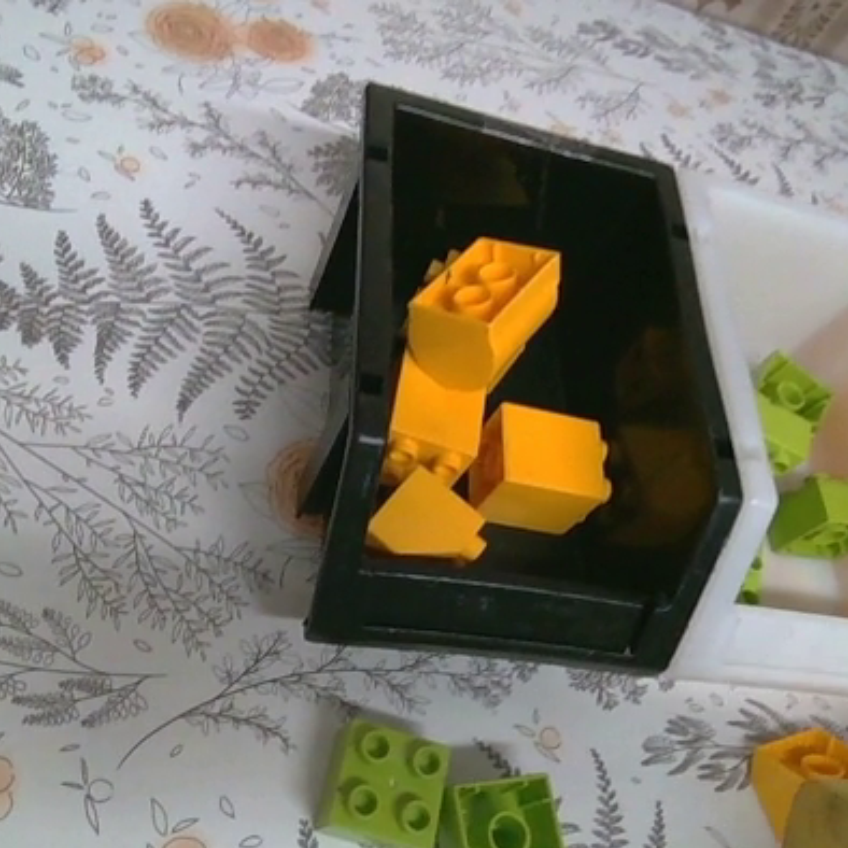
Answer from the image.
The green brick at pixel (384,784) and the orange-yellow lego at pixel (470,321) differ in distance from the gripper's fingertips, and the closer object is the green brick.
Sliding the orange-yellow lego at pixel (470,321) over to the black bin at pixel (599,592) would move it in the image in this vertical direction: down.
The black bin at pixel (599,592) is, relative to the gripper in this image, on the right.
